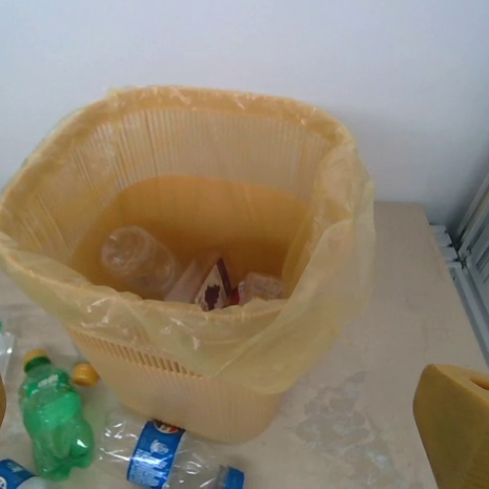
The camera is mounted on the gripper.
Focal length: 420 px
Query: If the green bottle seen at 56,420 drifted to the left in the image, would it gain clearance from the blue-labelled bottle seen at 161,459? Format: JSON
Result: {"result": "yes"}
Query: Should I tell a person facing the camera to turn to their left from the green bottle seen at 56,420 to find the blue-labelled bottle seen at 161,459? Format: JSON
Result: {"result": "yes"}
